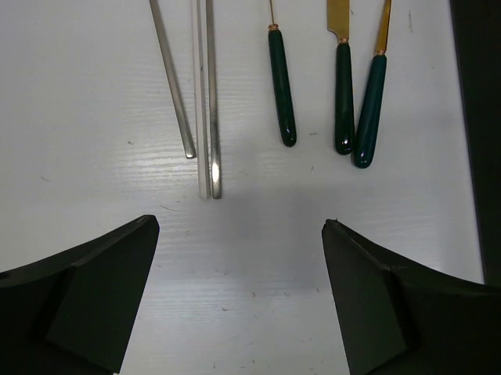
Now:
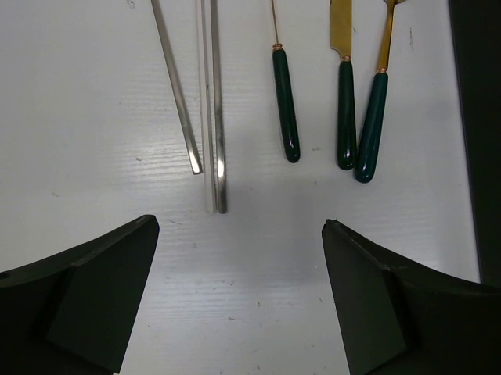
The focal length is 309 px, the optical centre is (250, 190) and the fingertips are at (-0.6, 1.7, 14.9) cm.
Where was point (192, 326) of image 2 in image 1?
[184, 317]
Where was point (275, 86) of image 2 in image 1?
[271, 68]
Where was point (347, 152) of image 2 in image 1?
[345, 138]
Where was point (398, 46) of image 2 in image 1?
[397, 28]
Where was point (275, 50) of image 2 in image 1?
[270, 31]
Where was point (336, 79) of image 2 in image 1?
[333, 62]
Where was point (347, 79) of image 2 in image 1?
[344, 62]
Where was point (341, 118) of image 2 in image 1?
[339, 101]
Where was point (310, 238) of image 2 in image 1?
[309, 233]
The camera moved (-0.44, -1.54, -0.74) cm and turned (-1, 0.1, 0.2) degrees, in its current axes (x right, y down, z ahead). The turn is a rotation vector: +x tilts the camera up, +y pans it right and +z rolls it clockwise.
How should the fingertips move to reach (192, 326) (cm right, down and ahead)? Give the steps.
Same point in image 1: (184, 317)
Lens distortion: small
Corrected for the turn = (184, 317) rotated by (1, -0.1, -0.2) degrees = (184, 311)
Disparity in y = 311 - 326 = -15 px
Pixels from centre = 311 - 190 = 121 px
Depth = (focal length * move down - pixels from centre * move ahead) / disparity = (309 * (-1.54) - 121 * (-0.74)) / (-15) = (-475.86 - (-89.54)) / (-15) = -386.32 / (-15) = 25.8 cm
Right of the camera = (x - centre x) * depth / focal length = (192 - 250) * 25.8 / 309 = -4.8 cm
Down from the camera = (y - centre y) * depth / focal length = (326 - 190) * 25.8 / 309 = 11.4 cm
From the fingertips = (right, down, depth) - fingertips = (-4.8, 11.4, 25.8) - (-0.6, 1.7, 14.9) = (-4.2, 9.7, 10.9) cm
Is that point where the fingertips would close? no
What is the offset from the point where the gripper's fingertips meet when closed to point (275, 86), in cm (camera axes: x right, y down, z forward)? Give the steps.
Same point in image 1: (271, 68)
Lens distortion: small
Corrected for the turn = (271, 68) rotated by (1, -0.1, -0.2) degrees = (270, 62)
Disparity in y = 62 - 86 = -24 px
Pixels from centre = 62 - 190 = -128 px
Depth = (focal length * move down - pixels from centre * move ahead) / disparity = (309 * (-1.54) - (-128) * (-0.74)) / (-24) = (-475.86 - 94.72) / (-24) = -570.58 / (-24) = 23.8 cm
Right of the camera = (x - centre x) * depth / focal length = (275 - 250) * 23.8 / 309 = 1.9 cm
Down from the camera = (y - centre y) * depth / focal length = (86 - 190) * 23.8 / 309 = -8.0 cm
From the fingertips = (right, down, depth) - fingertips = (1.9, -8.0, 23.8) - (-0.6, 1.7, 14.9) = (2.5, -9.7, 8.9) cm
Is that point where the fingertips would close? no
